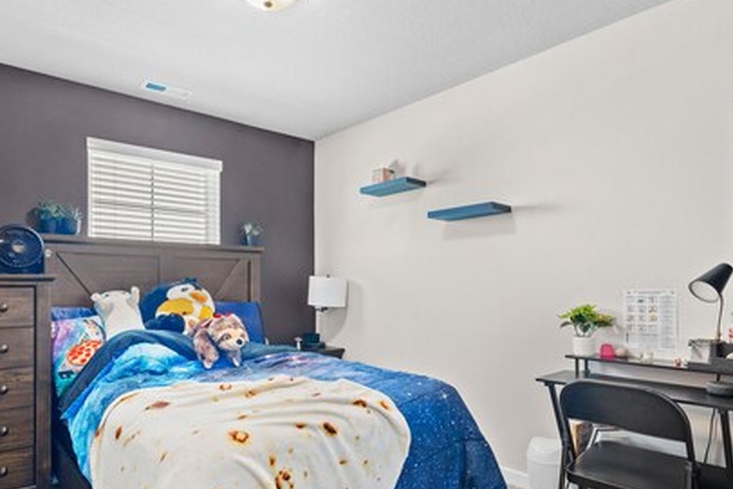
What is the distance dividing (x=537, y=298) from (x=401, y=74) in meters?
1.66

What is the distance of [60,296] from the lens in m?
3.25

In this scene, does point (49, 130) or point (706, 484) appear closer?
point (706, 484)

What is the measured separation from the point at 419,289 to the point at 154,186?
2112 mm

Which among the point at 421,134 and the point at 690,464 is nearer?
the point at 690,464

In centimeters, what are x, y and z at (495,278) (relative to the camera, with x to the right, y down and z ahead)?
(82, 23, 330)

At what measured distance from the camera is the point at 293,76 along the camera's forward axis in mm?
3417

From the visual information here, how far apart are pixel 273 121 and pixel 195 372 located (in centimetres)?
243

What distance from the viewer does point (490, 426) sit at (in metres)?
3.25

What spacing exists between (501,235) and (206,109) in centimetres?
240

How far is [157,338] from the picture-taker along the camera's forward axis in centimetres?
262

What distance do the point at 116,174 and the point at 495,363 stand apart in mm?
2905

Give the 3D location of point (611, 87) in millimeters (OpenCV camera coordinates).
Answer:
(1300, -829, 2836)

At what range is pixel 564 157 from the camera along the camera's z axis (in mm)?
3028

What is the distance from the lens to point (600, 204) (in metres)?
2.84

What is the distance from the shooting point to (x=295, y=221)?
463 cm

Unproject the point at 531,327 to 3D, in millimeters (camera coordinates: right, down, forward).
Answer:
(986, 503, 3092)

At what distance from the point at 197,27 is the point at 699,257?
275 cm

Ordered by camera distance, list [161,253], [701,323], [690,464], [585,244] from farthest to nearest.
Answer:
[161,253], [585,244], [701,323], [690,464]

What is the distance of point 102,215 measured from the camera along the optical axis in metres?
3.57

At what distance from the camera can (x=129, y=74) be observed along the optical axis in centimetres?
335

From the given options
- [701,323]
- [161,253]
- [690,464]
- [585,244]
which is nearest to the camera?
[690,464]

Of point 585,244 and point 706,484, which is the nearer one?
point 706,484
